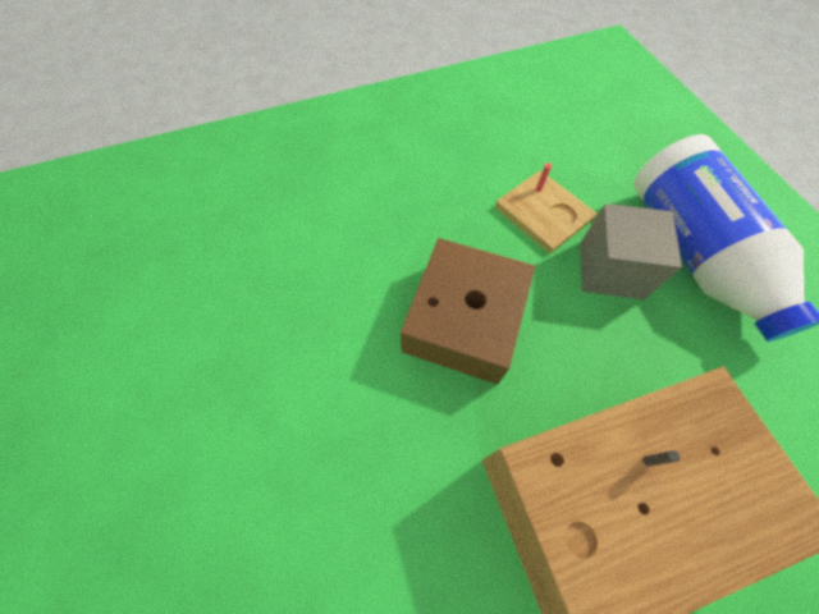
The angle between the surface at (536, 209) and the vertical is 90 degrees.
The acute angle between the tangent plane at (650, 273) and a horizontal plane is 90 degrees.
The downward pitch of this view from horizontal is 63 degrees.
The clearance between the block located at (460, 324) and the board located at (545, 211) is 4.0cm.
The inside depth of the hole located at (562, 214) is 0.4cm.
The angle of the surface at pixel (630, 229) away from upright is 90 degrees.
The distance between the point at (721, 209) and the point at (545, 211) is 11.1cm.
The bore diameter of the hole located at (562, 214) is 2.2cm.
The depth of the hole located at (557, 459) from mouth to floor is 0.8cm.
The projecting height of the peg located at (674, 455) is 2.1cm.
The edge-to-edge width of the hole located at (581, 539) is 1.4cm.
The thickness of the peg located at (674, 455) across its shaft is 0.5cm.
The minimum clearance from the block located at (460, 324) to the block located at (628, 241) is 4.3cm.
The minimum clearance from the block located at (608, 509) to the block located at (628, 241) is 6.8cm.
